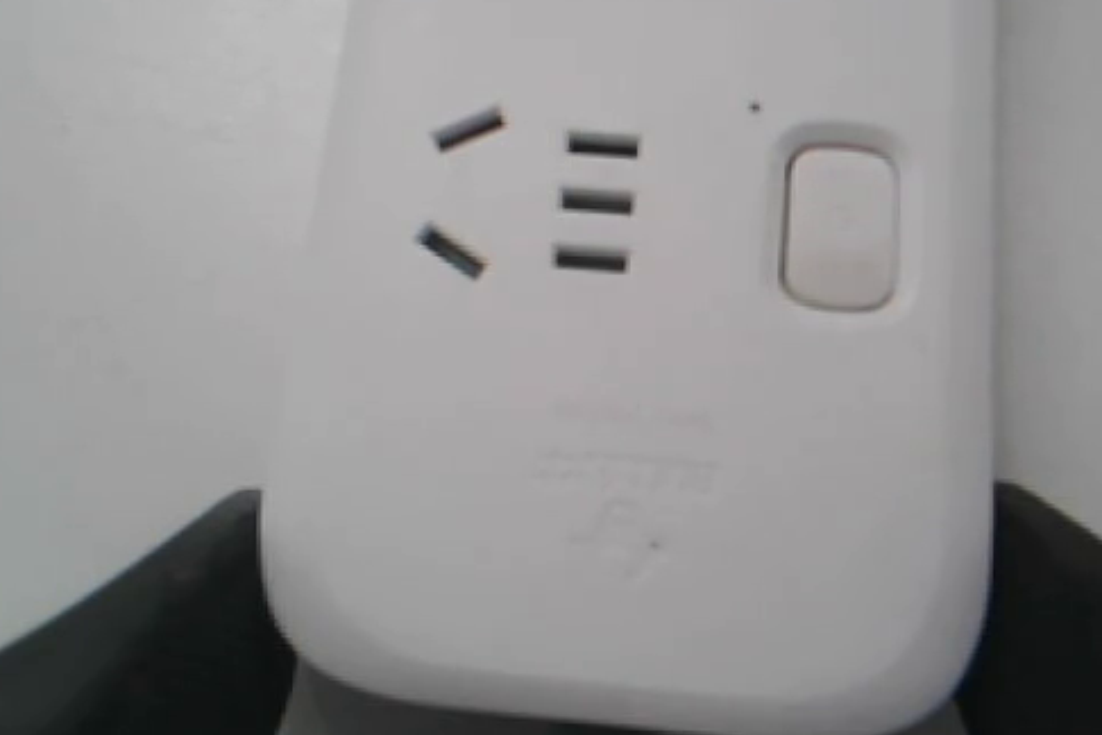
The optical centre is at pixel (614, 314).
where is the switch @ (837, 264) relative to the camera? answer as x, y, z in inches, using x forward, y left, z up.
(4.5, -0.9, 0.2)
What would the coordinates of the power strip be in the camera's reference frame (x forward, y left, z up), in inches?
(4.2, -0.1, -0.4)
